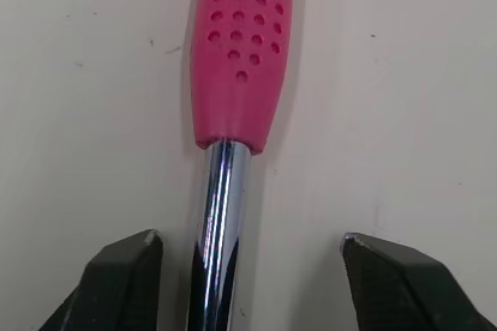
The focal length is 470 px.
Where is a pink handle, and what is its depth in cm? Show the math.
Location: (239, 50)
Opposite edges: (195, 28), (288, 37)
Apparent span = sqrt((288 - 195)**2 + (37 - 28)**2) = 93 px
Physical span ~ 2.1 cm
Depth = focal length * physical span / apparent span = 470 * 2.1 / 93 = 10.6 cm
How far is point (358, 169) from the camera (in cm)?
10.7
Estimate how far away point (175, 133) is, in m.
0.106
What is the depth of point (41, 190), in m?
0.102
